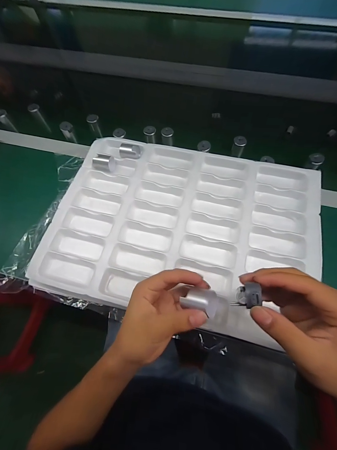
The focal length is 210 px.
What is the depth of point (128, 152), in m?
0.427
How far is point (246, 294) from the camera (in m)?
0.194
